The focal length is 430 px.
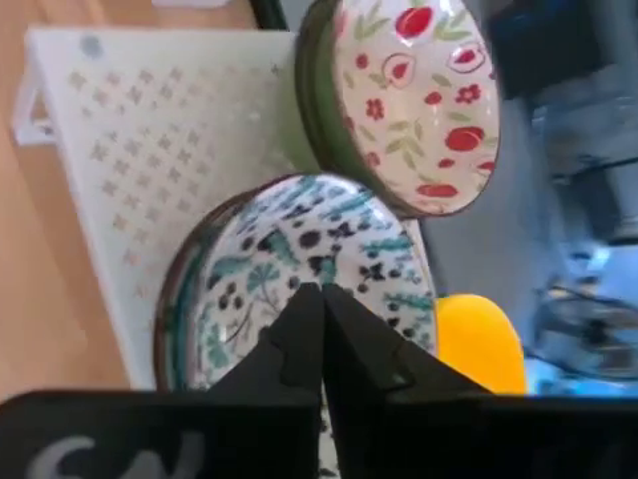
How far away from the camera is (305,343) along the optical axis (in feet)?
0.235

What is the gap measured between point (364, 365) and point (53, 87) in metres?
0.163

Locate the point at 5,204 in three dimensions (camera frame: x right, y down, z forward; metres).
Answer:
(-0.197, -0.022, 0.253)

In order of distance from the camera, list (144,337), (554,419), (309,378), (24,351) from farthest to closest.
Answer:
(24,351), (144,337), (309,378), (554,419)

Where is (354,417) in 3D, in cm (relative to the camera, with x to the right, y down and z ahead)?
(0.6, 3.0, 7.3)

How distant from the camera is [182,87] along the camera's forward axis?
0.653ft

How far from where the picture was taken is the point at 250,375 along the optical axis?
0.200 ft

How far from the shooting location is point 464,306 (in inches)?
12.35

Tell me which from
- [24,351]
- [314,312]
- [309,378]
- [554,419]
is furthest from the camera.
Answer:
[24,351]

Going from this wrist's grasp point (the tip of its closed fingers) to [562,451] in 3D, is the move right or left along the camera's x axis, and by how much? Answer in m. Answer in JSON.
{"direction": "right", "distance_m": 0.020}

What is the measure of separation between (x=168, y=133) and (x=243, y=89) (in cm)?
5.5

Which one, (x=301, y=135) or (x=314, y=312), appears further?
(x=301, y=135)

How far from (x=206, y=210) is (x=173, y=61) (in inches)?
2.88

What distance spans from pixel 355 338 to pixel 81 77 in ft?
0.526

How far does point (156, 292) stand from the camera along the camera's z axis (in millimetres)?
170

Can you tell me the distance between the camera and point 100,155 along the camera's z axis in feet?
0.544

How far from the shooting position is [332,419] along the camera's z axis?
0.089 m

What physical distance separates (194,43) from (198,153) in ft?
0.192

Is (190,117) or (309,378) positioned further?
(190,117)

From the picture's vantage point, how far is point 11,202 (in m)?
0.255

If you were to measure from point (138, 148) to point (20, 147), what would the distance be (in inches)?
5.87

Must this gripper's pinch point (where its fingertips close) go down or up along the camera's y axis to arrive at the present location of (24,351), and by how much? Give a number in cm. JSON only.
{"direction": "down", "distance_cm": 5.0}

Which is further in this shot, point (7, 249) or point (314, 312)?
point (7, 249)

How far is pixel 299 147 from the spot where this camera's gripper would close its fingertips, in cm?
15.3

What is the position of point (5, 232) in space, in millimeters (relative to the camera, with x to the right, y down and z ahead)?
(-194, -4, 250)

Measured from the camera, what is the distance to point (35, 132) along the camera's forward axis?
10.70 inches

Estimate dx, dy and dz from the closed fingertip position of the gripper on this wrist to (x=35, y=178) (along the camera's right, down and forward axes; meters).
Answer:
(-0.188, -0.058, 0.158)
